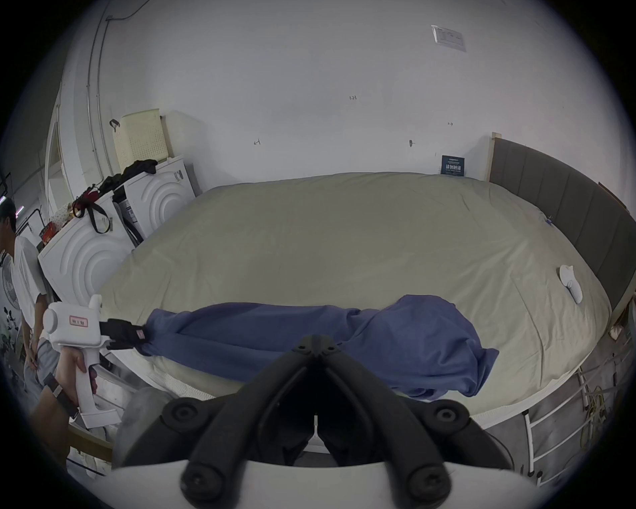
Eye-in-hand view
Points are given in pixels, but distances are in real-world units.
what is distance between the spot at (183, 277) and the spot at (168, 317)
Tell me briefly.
~175 mm

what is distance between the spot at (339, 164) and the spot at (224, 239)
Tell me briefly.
~857 mm

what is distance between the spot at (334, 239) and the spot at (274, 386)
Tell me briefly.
~450 mm

